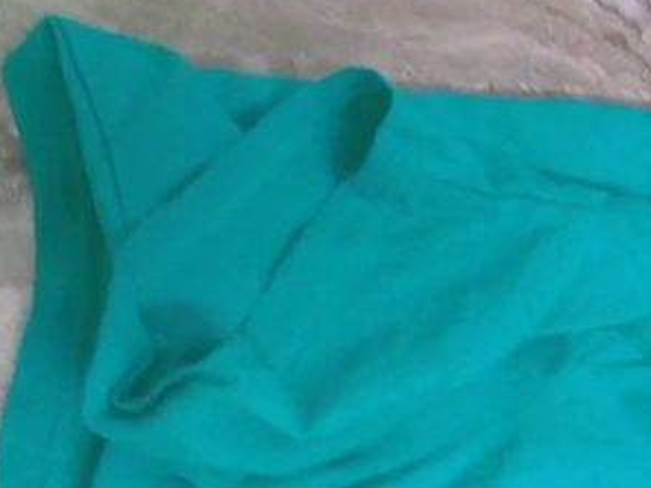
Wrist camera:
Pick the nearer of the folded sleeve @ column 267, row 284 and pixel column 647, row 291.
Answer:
folded sleeve @ column 267, row 284
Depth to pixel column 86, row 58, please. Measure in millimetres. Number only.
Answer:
256
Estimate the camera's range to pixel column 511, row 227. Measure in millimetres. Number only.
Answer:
282
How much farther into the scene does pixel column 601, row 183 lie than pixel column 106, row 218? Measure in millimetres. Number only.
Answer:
78
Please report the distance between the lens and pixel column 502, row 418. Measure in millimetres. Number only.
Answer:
286
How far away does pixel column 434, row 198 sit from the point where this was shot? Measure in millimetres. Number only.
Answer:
280
